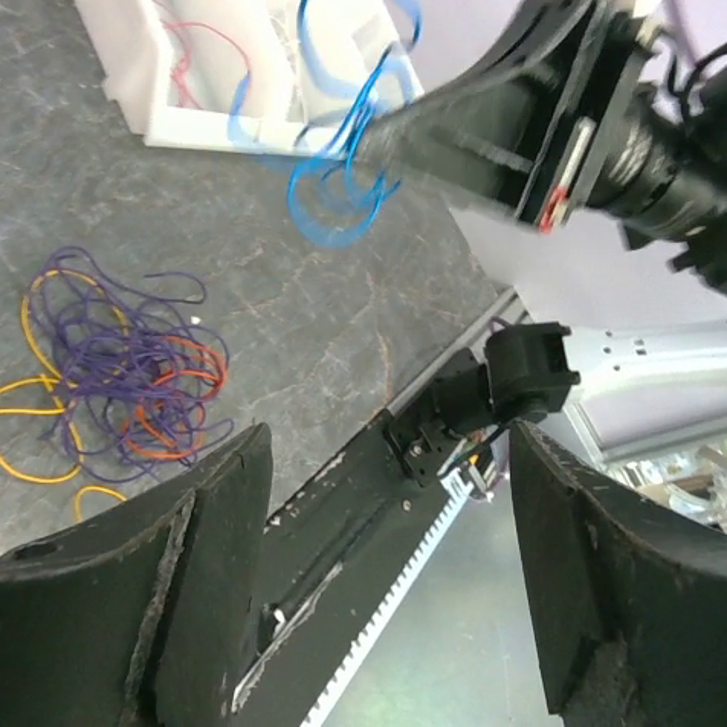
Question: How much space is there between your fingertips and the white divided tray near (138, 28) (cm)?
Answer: 40.7

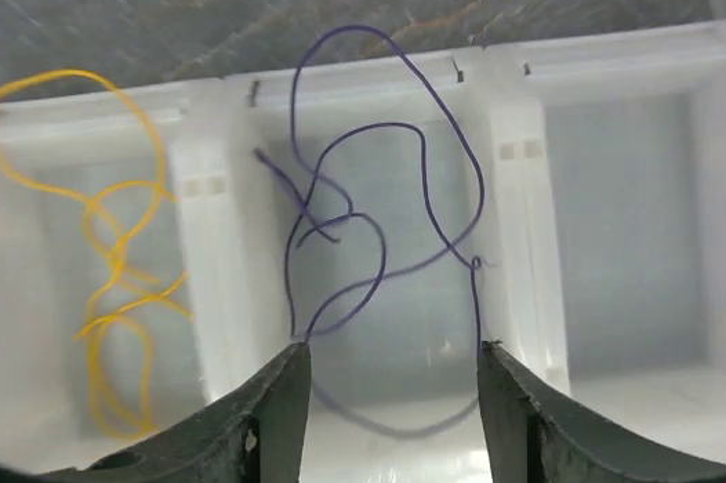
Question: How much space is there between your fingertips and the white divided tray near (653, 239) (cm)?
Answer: 19.6

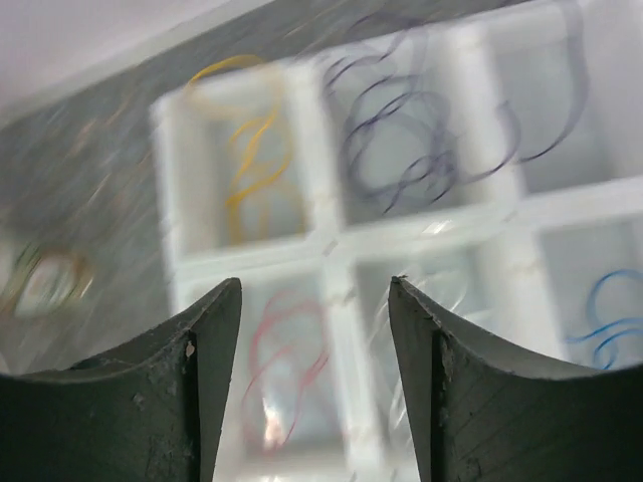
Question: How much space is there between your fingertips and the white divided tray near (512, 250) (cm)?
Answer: 16.4

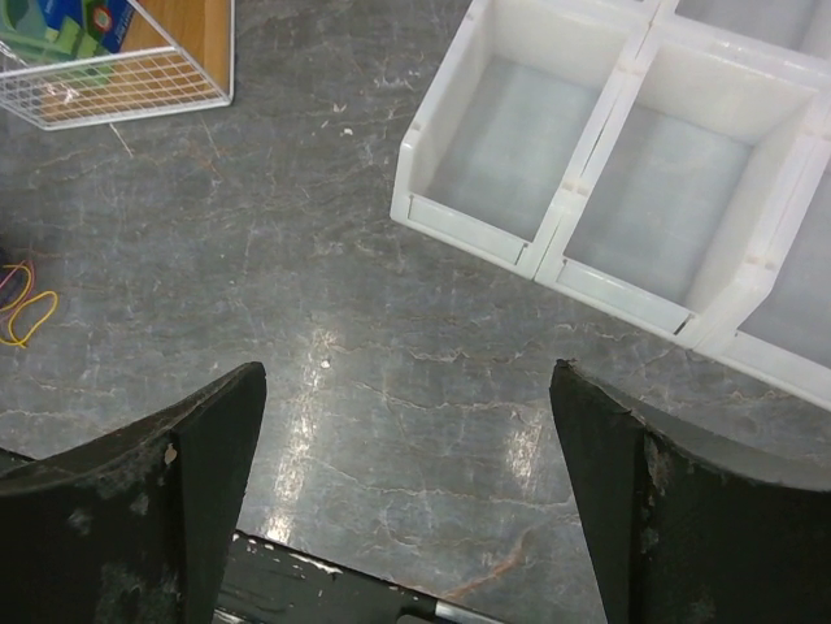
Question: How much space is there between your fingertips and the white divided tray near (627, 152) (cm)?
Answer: 33.9

